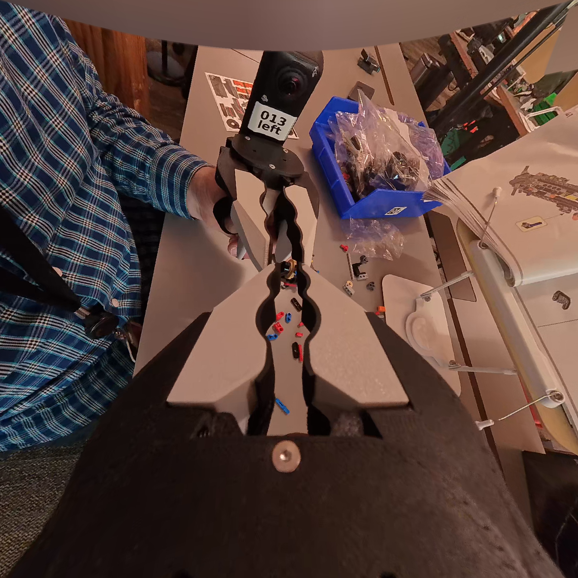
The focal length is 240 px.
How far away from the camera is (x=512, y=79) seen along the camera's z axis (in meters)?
1.792

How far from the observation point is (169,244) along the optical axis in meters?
0.331

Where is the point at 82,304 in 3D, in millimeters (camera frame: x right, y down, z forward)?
(-203, 15, 238)

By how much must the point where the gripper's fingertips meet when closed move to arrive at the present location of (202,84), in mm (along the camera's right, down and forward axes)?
(-168, -378, 314)

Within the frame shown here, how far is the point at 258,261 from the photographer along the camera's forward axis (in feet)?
0.550

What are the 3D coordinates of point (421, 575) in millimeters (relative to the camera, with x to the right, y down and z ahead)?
(20, 43, 36)

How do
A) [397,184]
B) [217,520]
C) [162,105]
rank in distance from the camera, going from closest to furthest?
[217,520] → [397,184] → [162,105]

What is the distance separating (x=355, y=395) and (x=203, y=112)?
0.546 m

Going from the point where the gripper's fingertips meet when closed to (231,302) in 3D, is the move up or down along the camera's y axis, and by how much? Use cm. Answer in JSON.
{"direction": "down", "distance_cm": 2.0}

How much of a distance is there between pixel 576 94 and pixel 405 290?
2081 mm

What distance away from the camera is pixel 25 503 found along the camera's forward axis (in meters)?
0.670

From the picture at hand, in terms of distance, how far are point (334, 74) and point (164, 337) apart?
2.800 ft

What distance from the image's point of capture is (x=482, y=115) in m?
2.046

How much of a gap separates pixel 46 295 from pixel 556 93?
8.935ft

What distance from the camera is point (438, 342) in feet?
1.557

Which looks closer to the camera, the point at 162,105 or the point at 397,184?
the point at 397,184

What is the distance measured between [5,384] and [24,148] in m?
0.187

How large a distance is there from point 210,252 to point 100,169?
151 mm

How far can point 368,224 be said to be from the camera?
0.520m

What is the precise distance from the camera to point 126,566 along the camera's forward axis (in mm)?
37

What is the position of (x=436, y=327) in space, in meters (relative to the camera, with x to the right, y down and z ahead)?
(0.297, 0.077, 0.489)

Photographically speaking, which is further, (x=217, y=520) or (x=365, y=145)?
(x=365, y=145)

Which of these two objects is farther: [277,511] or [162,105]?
[162,105]

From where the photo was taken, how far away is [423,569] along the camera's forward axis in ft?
0.121

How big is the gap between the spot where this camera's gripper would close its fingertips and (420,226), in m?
0.580

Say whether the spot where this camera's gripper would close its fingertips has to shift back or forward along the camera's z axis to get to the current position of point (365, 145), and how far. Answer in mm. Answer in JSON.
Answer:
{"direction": "forward", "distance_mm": 311}

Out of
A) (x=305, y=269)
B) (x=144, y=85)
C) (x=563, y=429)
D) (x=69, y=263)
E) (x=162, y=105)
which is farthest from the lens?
(x=162, y=105)
